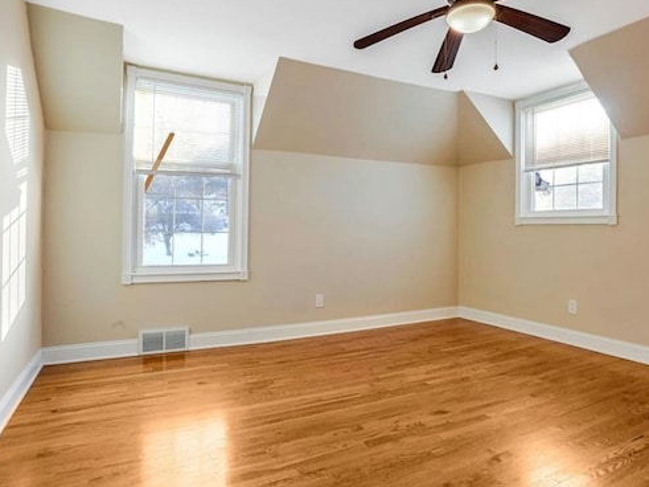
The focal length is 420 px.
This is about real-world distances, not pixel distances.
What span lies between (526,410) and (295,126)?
299 centimetres

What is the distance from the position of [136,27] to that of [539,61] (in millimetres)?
3072

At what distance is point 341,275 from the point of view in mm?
4518

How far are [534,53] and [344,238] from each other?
2409 mm

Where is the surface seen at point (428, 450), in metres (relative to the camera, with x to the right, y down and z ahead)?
(0.51, 1.00, 2.04)

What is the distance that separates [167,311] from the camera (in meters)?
3.80

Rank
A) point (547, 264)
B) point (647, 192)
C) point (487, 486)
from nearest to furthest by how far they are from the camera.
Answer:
1. point (487, 486)
2. point (647, 192)
3. point (547, 264)

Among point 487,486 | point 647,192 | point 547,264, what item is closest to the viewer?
point 487,486

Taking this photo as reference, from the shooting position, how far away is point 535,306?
168 inches

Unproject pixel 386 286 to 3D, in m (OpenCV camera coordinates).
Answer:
(0.71, 0.48, 4.77)

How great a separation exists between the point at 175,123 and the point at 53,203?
1160 millimetres

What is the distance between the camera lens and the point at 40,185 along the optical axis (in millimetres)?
3275

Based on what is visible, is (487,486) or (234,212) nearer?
(487,486)

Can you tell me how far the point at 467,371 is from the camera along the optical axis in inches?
126

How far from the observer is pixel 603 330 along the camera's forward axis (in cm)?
365

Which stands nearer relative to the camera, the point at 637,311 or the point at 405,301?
the point at 637,311

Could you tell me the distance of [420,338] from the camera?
13.7 feet

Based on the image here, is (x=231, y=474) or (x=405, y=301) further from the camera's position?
(x=405, y=301)

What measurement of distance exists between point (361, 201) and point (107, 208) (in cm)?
242

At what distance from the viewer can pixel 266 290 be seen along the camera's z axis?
415 cm

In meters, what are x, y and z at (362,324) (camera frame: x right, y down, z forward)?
(0.43, 0.88, 4.60)

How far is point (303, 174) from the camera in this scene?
14.1 feet

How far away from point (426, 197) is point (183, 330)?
3.03m
